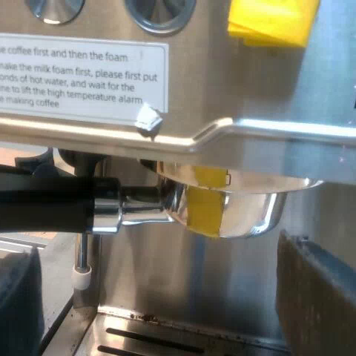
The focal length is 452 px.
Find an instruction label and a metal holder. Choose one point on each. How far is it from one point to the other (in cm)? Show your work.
Instruction label: at (59, 75), depth ≈ 14.5 cm
Metal holder: at (248, 213), depth ≈ 18.6 cm
Offset across the image ≈ 8.3 cm
Depth offset = 18.6 - 14.5 = 4.1 cm
Distance = sqrt(offset across the image^2 + depth offset^2) = sqrt(8.3^2 + 4.1^2) = 9.3 cm
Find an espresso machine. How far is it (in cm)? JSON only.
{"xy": [259, 142], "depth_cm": 13.8}
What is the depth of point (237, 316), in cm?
30.5
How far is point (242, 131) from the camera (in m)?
0.138
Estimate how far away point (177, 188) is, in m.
0.195
